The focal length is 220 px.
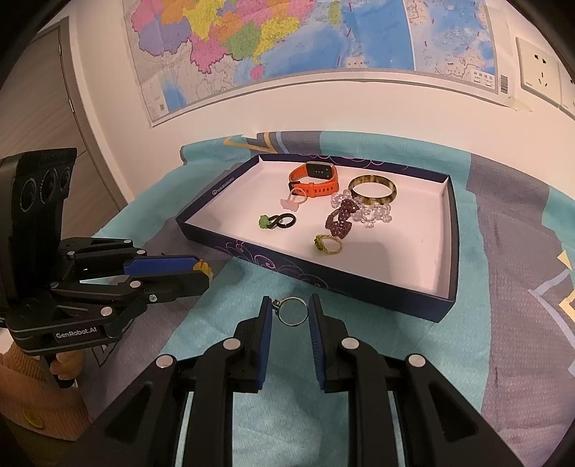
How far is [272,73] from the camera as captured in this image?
30.7cm

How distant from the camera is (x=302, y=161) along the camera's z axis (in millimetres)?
317

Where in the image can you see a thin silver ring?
[293, 311]

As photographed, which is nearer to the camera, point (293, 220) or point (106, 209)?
point (293, 220)

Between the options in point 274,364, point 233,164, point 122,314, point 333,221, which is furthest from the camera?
point 233,164

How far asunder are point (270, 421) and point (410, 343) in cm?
10.9

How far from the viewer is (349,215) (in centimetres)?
22.9

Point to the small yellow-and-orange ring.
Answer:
(202, 268)

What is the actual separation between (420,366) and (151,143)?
0.94 meters

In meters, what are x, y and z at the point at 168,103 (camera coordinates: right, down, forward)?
(-0.353, -0.426, 0.472)

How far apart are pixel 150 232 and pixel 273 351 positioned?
28.4 centimetres

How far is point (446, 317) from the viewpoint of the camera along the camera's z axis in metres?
0.13

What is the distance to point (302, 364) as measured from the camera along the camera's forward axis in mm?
137

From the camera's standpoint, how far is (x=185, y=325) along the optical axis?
177 millimetres

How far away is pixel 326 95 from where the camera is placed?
0.30 m

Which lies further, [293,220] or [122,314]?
[293,220]

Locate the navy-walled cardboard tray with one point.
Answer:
(374, 278)

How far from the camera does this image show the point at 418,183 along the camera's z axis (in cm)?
23.9

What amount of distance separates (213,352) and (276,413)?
0.272 ft

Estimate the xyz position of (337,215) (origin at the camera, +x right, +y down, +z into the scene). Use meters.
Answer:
(0.054, -0.037, 0.237)
